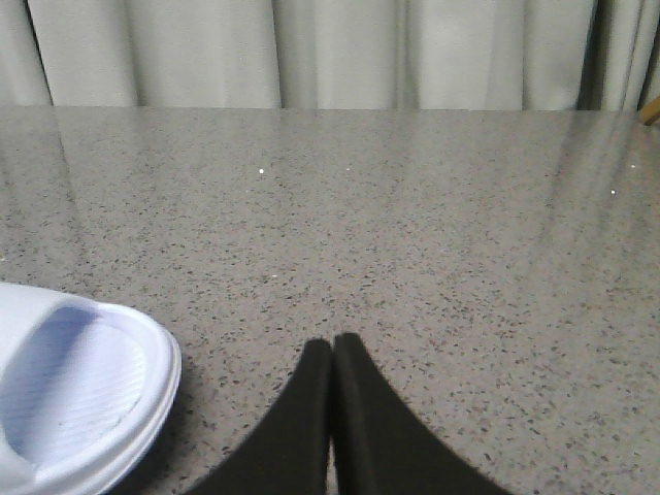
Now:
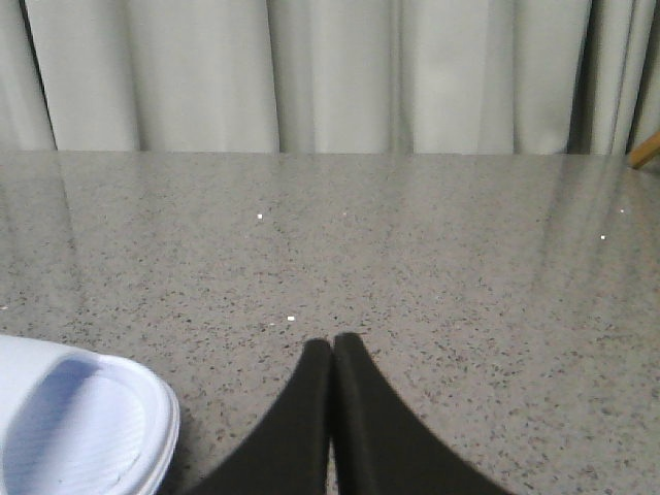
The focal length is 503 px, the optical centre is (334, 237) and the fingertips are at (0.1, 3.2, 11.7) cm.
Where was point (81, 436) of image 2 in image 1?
[82, 381]
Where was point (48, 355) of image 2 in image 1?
[46, 304]
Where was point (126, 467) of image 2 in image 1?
[126, 410]
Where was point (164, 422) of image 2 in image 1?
[165, 369]
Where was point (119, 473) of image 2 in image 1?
[119, 416]
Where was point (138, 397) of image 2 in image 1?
[139, 345]
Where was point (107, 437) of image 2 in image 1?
[108, 382]
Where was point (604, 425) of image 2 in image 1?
[612, 373]
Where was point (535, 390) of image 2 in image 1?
[542, 340]
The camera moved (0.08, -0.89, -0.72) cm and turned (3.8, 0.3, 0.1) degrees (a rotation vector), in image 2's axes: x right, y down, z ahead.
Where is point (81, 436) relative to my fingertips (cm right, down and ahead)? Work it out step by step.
Same point in image 1: (82, 381)
Lens distortion: small
Corrected for the turn = (82, 381) rotated by (-3.8, -0.3, -0.1) degrees = (73, 419)
Shift in y = 419 - 436 = -17 px
Pixels from centre = 419 - 237 = 182 px
Depth = (focal length * move down - pixels from centre * move ahead) / shift = (503 * (-0.89) - 182 * (-0.72)) / (-17) = (-447.67 - (-131.04)) / (-17) = -316.63 / (-17) = 18.6 cm
Right of the camera: about -9.2 cm
Down from the camera: about 7.3 cm
From the fingertips = (right, down, depth) - fingertips = (-9.2, 7.3, 18.6) - (0.1, 3.2, 11.7) = (-9.3, 4.1, 6.9) cm
Between the fingers? no
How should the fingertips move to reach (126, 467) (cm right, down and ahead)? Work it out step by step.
Same point in image 1: (126, 410)
Lens distortion: small
Corrected for the turn = (126, 410) rotated by (-3.8, -0.3, -0.1) degrees = (118, 449)
Shift in y = 449 - 467 = -18 px
Pixels from centre = 449 - 237 = 212 px
Depth = (focal length * move down - pixels from centre * move ahead) / shift = (503 * (-0.89) - 212 * (-0.72)) / (-18) = (-447.67 - (-152.64)) / (-18) = -295.03 / (-18) = 16.4 cm
Right of the camera = (x - centre x) * depth / focal length = (126 - 334) * 16.4 / 503 = -6.8 cm
Down from the camera = (y - centre y) * depth / focal length = (467 - 237) * 16.4 / 503 = 7.5 cm
From the fingertips = (right, down, depth) - fingertips = (-6.8, 7.5, 16.4) - (0.1, 3.2, 11.7) = (-6.9, 4.3, 4.7) cm
Between the fingers? no
